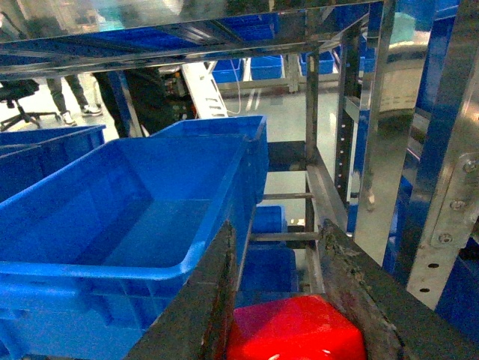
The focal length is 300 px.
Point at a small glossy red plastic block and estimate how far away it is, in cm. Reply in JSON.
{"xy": [301, 328], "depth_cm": 7.4}
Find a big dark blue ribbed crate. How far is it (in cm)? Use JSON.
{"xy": [103, 240], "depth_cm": 62.3}
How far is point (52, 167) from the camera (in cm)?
91.7
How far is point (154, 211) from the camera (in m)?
0.715
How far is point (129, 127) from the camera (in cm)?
111.1
